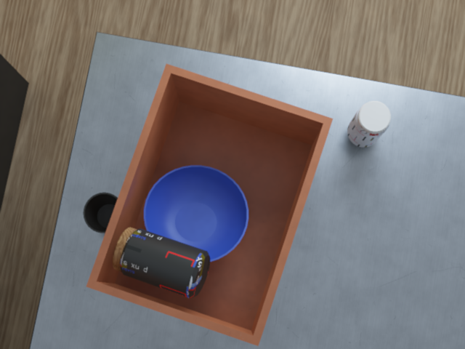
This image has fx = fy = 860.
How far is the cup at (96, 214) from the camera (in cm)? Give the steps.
Real size ≈ 7.0 cm
Opposite edges: (91, 228), (104, 193)
Size in the image = sqrt((104 - 91)^2 + (228 - 193)^2) = 37 px
Distance = focal length * real size / size in the image = 860 * 7.0 / 37 = 162.7 cm
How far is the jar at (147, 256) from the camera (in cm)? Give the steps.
Real size ≈ 16.1 cm
Opposite edges: (116, 246), (206, 277)
Size in the image = sqrt((206 - 116)^2 + (277 - 246)^2) = 95 px
Distance = focal length * real size / size in the image = 860 * 16.1 / 95 = 145.7 cm
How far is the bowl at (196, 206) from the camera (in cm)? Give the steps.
Real size ≈ 18.5 cm
Opposite edges: (153, 186), (245, 230)
Size in the image = sqrt((245 - 153)^2 + (230 - 186)^2) = 102 px
Distance = focal length * real size / size in the image = 860 * 18.5 / 102 = 156.0 cm
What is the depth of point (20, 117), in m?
2.37
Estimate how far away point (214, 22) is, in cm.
241.2
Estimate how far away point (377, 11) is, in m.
2.41
